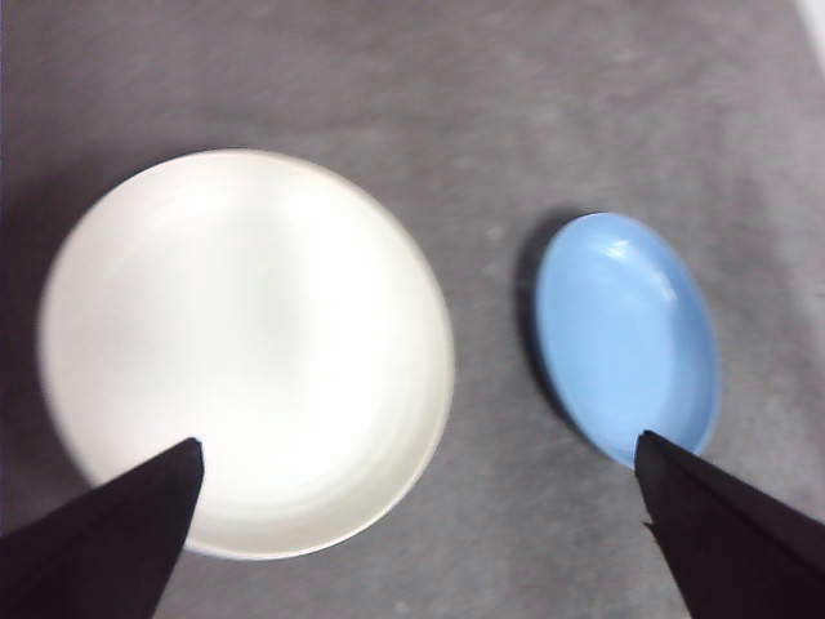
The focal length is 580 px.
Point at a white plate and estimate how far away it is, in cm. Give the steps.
Location: (246, 350)
Edge pixels: (71, 233), (424, 469)
Apparent size = sqrt((424 - 71)^2 + (469 - 233)^2) = 425 px
Physical size: about 20.4 cm
Distance = focal length * physical size / apparent size = 580 * 20.4 / 425 = 27.8 cm
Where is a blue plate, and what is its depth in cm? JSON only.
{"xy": [628, 333], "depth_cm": 46.5}
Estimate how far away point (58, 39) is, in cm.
29.4
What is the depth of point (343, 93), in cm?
38.5
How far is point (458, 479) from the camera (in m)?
0.35
